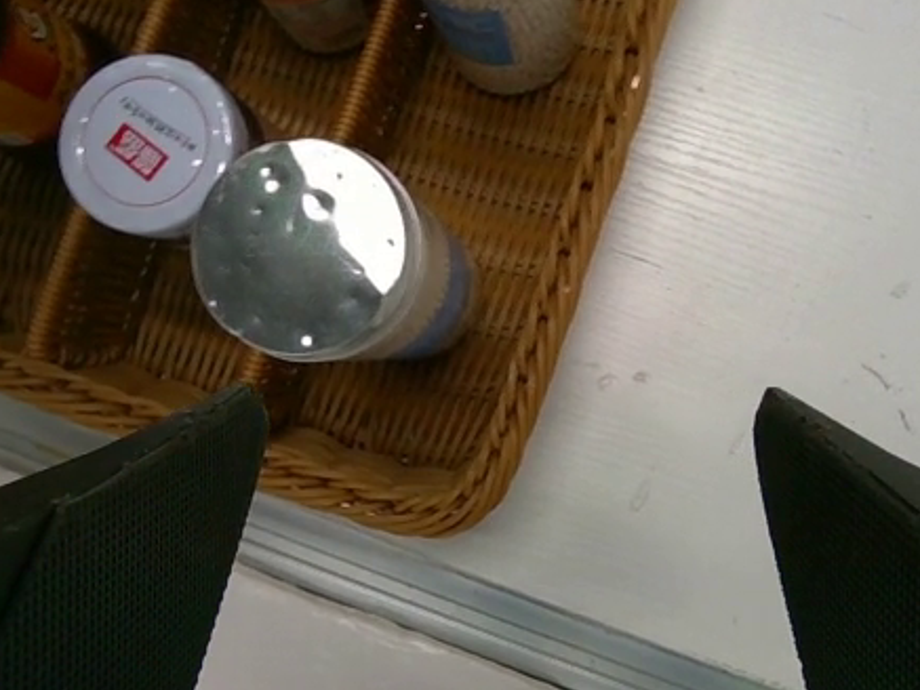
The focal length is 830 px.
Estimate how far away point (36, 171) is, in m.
0.371
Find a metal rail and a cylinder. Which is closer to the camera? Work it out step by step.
Metal rail: pixel (666, 682), depth ≈ 35.5 cm
Cylinder: pixel (310, 251), depth ≈ 20.9 cm
Comparison: 20.9 < 35.5
Answer: cylinder
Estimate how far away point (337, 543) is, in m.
0.364
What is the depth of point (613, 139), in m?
0.309
